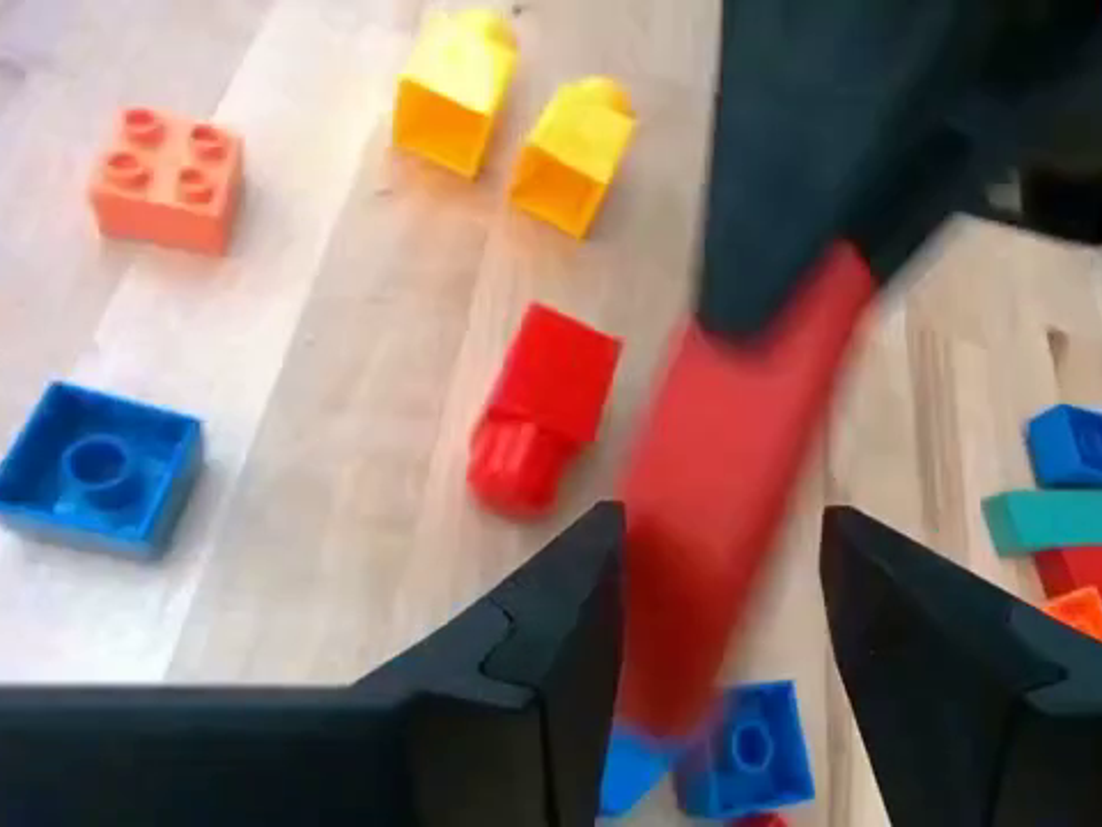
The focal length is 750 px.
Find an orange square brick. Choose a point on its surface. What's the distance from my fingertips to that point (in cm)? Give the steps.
Where the fingertips would meet: pixel (724, 550), depth ≈ 11.0 cm
Orange square brick: pixel (168, 175), depth ≈ 20.2 cm
Ahead = object depth - fingertip depth = 20.2 - 11.0 = 9.2 cm
Right of the fingertips ≈ -14.4 cm
Down from the fingertips ≈ -8.6 cm
Straight-line distance = sqrt(ahead^2 + right^2 + down^2) = sqrt(9.2^2 + (-14.4)^2 + (-8.6)^2) = 19.1 cm
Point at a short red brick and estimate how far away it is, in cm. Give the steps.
Pixel: (540, 412)
Opposite edges: (499, 516), (582, 321)
Span in pixels = sqrt((582 - 499)^2 + (516 - 321)^2) = 212 px
Actual span ≈ 6.2 cm
Distance from the camera = focal length * actual span / span in pixels = 750 * 6.2 / 212 = 21.9 cm
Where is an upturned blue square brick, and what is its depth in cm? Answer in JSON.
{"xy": [92, 467], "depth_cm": 17.0}
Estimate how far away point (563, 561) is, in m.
0.086
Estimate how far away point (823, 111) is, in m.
0.100
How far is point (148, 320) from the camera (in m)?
0.203
